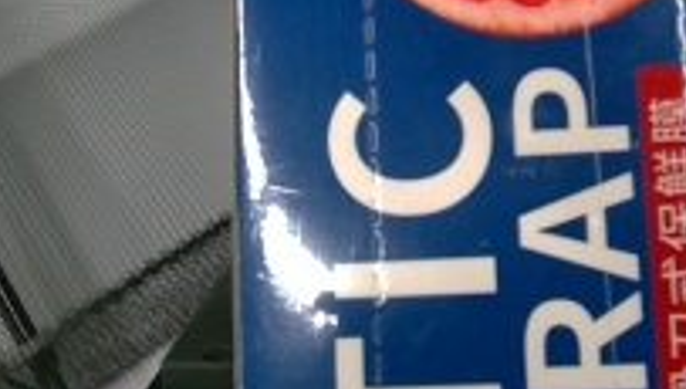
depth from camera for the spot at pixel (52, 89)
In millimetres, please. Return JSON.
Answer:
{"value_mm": 335}
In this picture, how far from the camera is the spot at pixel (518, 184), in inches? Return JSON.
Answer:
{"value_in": 2.4}
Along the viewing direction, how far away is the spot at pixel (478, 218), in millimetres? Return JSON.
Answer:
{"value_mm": 61}
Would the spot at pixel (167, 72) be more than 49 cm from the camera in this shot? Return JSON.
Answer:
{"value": false}
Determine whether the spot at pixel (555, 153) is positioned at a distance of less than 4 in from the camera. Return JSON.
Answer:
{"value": true}
